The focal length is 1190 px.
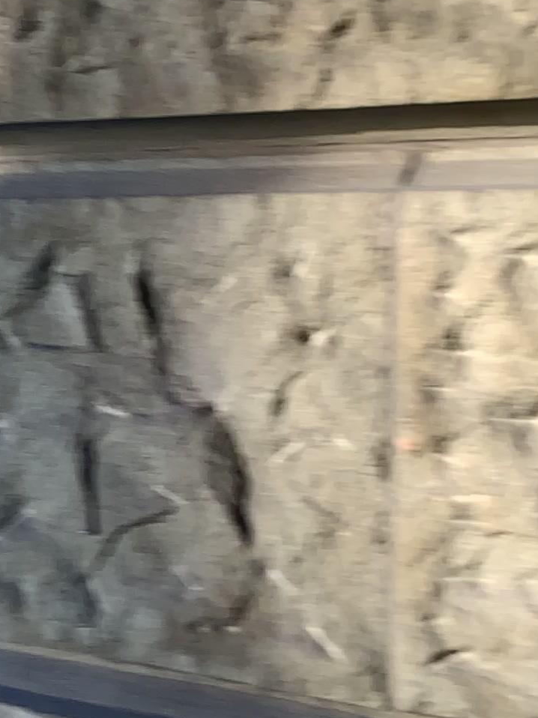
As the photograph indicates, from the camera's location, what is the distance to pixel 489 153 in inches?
39.2

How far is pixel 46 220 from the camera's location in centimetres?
111

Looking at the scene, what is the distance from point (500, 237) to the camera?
3.14 feet

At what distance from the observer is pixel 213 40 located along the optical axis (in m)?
1.03

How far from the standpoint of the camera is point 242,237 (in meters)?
1.04

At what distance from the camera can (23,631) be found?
118 cm

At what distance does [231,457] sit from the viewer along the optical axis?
1.07 meters

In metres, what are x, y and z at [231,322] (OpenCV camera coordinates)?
(-0.03, -0.03, 1.05)

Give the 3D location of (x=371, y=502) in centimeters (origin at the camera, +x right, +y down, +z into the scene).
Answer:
(9, 12, 102)

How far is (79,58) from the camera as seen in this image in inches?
42.7

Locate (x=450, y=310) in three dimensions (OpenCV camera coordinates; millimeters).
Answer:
(146, -39, 980)

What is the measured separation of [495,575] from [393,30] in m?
0.45

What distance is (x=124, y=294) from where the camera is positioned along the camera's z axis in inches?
43.0
